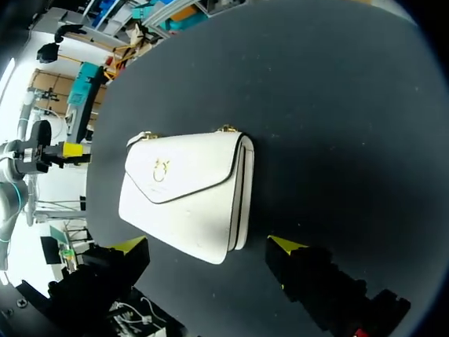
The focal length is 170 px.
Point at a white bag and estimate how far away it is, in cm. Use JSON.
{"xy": [186, 189], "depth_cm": 16.7}
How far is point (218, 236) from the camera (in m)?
0.15
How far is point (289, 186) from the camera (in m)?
0.17
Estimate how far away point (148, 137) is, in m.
0.27
